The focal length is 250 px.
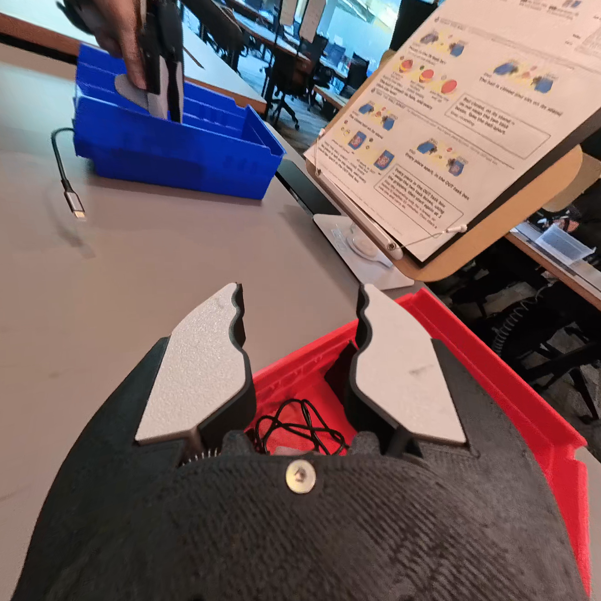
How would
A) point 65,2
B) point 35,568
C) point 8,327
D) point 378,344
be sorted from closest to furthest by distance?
point 35,568, point 378,344, point 8,327, point 65,2

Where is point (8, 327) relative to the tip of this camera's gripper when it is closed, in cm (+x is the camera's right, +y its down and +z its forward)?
(-24.1, 3.0, 6.4)

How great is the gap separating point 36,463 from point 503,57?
645 mm

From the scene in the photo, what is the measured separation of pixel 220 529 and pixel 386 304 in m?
0.09

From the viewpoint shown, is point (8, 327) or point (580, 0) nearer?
point (8, 327)

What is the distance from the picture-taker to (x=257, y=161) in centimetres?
43.3

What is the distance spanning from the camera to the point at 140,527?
43 millimetres

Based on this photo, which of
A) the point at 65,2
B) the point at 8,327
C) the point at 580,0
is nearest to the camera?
the point at 8,327

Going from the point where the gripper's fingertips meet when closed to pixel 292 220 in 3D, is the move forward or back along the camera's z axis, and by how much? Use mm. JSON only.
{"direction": "forward", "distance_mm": 364}

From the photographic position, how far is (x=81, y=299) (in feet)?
0.81

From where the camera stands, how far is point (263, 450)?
21.8 centimetres

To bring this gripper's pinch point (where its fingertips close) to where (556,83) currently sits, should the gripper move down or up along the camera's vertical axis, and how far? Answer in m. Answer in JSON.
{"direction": "up", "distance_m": 0.256}

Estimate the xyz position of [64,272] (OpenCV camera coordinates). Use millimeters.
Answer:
(-239, -28, 256)

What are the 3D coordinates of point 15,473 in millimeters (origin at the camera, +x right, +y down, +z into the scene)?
(-181, 110, 160)

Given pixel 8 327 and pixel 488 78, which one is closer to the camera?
pixel 8 327

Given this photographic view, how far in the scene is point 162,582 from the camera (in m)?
0.04

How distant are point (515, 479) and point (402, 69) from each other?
54.2 centimetres

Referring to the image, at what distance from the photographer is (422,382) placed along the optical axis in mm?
74

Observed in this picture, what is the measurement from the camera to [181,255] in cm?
33.3

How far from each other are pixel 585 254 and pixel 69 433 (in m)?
1.89

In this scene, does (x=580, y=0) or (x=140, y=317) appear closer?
(x=140, y=317)

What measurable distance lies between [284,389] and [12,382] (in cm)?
20.2

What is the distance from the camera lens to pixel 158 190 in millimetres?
401

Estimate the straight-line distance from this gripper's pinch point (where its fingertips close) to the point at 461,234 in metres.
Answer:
0.30

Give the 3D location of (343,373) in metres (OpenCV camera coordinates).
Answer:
(0.045, 0.076, 0.262)

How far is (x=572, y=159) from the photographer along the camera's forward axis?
29.0cm

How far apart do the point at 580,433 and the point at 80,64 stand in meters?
2.78
